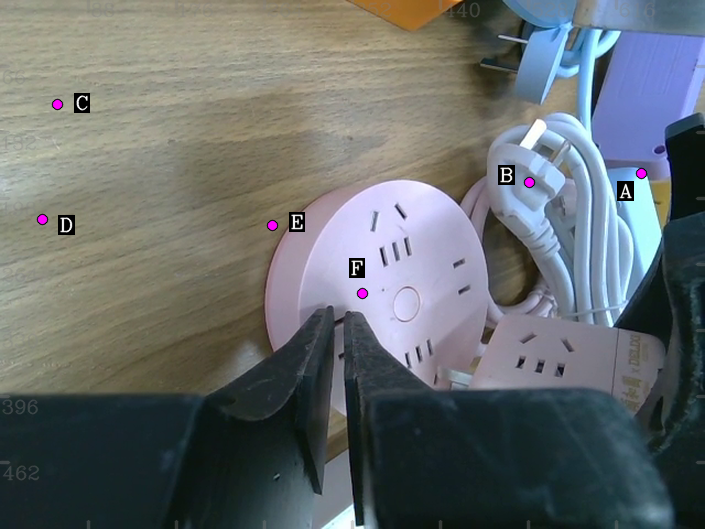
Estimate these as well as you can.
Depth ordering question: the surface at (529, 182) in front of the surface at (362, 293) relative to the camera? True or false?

false

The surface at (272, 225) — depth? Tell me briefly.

Somewhere near 0.170 meters.

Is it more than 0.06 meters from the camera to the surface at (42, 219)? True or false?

true

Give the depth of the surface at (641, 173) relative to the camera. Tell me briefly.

Its depth is about 0.237 meters.

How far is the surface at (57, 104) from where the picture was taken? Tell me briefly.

The camera is 0.129 meters from the surface at (57, 104).

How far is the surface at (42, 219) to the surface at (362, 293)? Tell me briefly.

My estimate is 0.106 meters.

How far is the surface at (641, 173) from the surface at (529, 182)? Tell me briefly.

I get 0.090 meters.

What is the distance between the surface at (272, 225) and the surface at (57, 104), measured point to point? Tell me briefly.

roughly 0.078 meters

